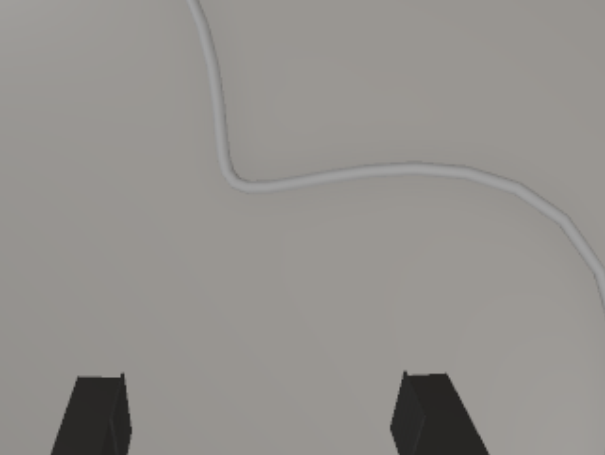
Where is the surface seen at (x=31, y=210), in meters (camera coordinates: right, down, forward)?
(-0.118, -0.008, 0.212)

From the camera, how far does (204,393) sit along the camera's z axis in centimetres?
20.2

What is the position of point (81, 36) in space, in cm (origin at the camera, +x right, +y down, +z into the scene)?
(-8.9, -8.0, 19.8)

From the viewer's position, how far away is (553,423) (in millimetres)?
173

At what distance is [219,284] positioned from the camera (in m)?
0.195

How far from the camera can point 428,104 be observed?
0.567ft

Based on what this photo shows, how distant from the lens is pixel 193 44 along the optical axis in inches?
7.41

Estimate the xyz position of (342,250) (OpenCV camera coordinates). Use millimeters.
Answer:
(14, 8, 184)

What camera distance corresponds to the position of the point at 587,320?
16.7 cm

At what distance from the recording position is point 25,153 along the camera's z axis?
0.688 ft

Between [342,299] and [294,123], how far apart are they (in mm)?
63

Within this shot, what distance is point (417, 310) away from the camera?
0.181 meters

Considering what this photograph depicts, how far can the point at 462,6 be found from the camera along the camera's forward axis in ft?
0.547
